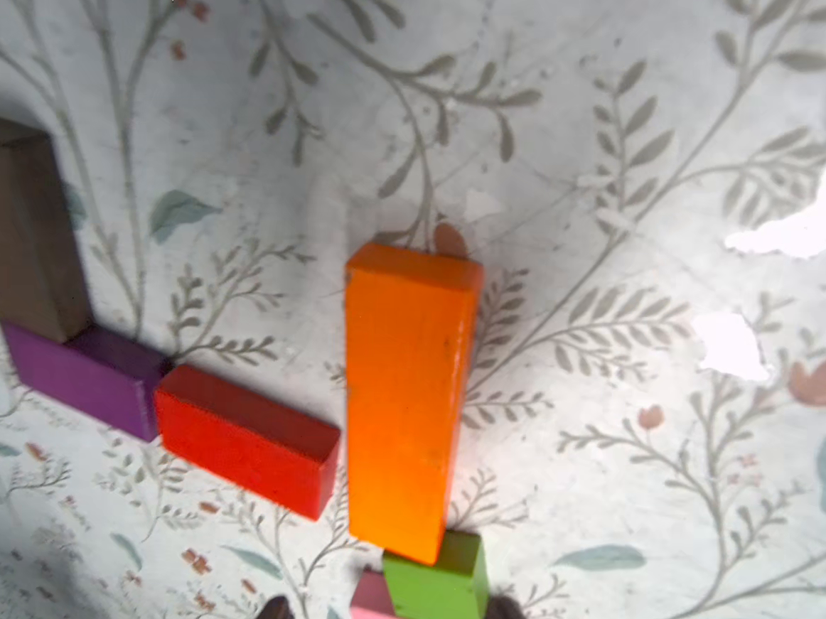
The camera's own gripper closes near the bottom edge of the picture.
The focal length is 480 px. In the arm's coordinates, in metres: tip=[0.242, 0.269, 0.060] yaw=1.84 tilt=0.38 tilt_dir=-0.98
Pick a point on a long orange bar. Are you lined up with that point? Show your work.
Long orange bar: at (407, 399)
Going straight down, the gripper lands at: (464, 450)
Error right in the picture: about -0.014 m
Error up in the picture: about 0.018 m
Picture right, in the arm's axes = (cos(yaw), sin(yaw)) = (cos(1.84), sin(1.84)) = (-0.266, 0.964)
Picture up, in the arm's axes = (-sin(yaw), cos(yaw)) = (-0.964, -0.266)
Move = error right * picture right + error up * picture up = -0.014 * (-0.266, 0.964) + 0.018 * (-0.964, -0.266) = (-0.014, -0.018) m
Goal = tip + move = (0.242, 0.269) + (-0.014, -0.018) = (0.228, 0.251) m
Length of the move = sqrt((-0.014)^2 + (-0.018)^2) = 0.023 m
Lined up (within 0.02 m)? 0.023 >= 0.02, so no
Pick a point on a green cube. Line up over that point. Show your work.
Green cube: at (436, 590)
Going straight down, the gripper lands at: (464, 450)
Error right in the picture: about -0.003 m
Error up in the picture: about -0.054 m
Picture right, in the arm's axes = (cos(yaw), sin(yaw)) = (cos(1.84), sin(1.84)) = (-0.266, 0.964)
Picture up, in the arm's axes = (-sin(yaw), cos(yaw)) = (-0.964, -0.266)
Move = error right * picture right + error up * picture up = -0.003 * (-0.266, 0.964) + (-0.054) * (-0.964, -0.266) = (0.053, 0.011) m
Goal = tip + move = (0.242, 0.269) + (0.053, 0.011) = (0.295, 0.280) m
Length of the move = sqrt(0.053^2 + 0.011^2) = 0.054 m
Lined up to begin with (within 0.02 m)? 0.054 >= 0.02, so no
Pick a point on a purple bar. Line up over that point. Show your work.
Purple bar: at (84, 381)
Going straight down, the gripper lands at: (464, 450)
Error right in the picture: about -0.133 m
Error up in the picture: about -0.008 m (measured in the arm's xy plane; from this camera angle, the point appears above the landing spot)
Picture right, in the arm's axes = (cos(yaw), sin(yaw)) = (cos(1.84), sin(1.84)) = (-0.266, 0.964)
Picture up, in the arm's axes = (-sin(yaw), cos(yaw)) = (-0.964, -0.266)
Move = error right * picture right + error up * picture up = -0.133 * (-0.266, 0.964) + (-0.008) * (-0.964, -0.266) = (0.043, -0.126) m
Goal = tip + move = (0.242, 0.269) + (0.043, -0.126) = (0.285, 0.143) m
Length of the move = sqrt(0.043^2 + (-0.126)^2) = 0.133 m
Lined up to begin with (within 0.02 m)? 0.133 >= 0.02, so no
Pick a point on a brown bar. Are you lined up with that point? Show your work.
Brown bar: at (6, 221)
Going straight down, the gripper lands at: (464, 450)
Error right in the picture: about -0.138 m
Error up in the picture: about 0.045 m
Picture right, in the arm's axes = (cos(yaw), sin(yaw)) = (cos(1.84), sin(1.84)) = (-0.266, 0.964)
Picture up, in the arm's axes = (-sin(yaw), cos(yaw)) = (-0.964, -0.266)
Move = error right * picture right + error up * picture up = -0.138 * (-0.266, 0.964) + 0.045 * (-0.964, -0.266) = (-0.007, -0.145) m
Goal = tip + move = (0.242, 0.269) + (-0.007, -0.145) = (0.235, 0.124) m
Length of the move = sqrt((-0.007)^2 + (-0.145)^2) = 0.145 m
Lined up (within 0.02 m)? 0.145 >= 0.02, so no
